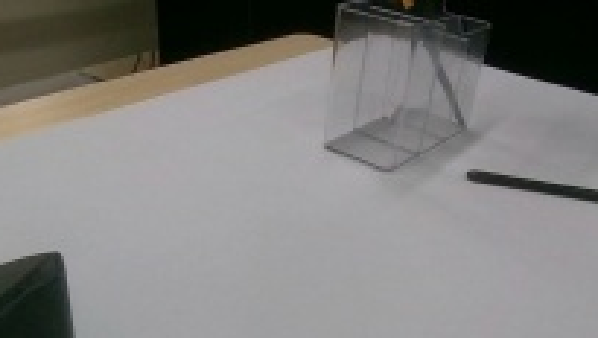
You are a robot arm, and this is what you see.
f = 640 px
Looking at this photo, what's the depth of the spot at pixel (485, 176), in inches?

17.3 inches

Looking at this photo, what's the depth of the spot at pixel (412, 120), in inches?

17.3 inches

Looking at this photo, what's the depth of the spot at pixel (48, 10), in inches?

65.2 inches

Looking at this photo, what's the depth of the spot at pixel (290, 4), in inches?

57.1 inches

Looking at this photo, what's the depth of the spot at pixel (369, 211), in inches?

15.3 inches

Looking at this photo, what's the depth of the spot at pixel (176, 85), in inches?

23.9 inches

